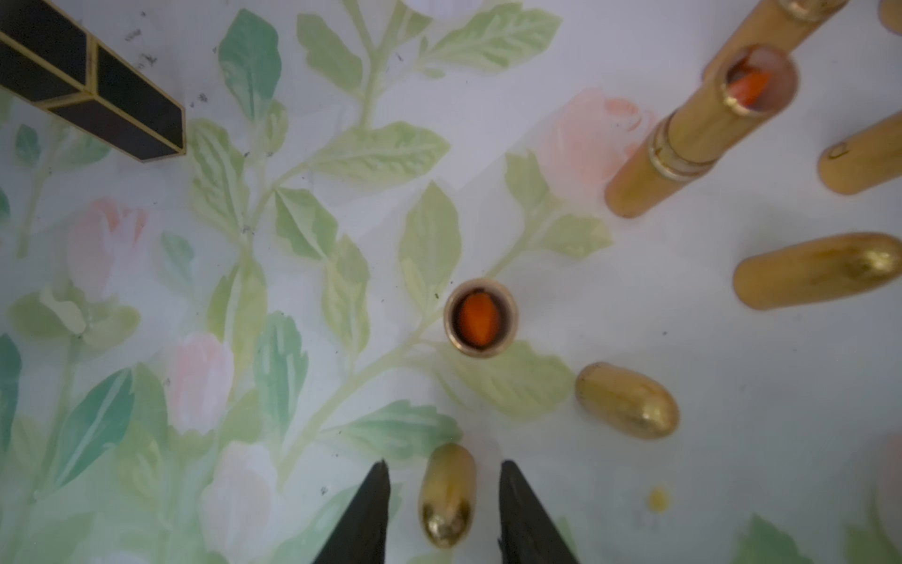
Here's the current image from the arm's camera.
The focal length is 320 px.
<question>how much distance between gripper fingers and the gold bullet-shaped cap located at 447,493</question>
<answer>5 millimetres.</answer>
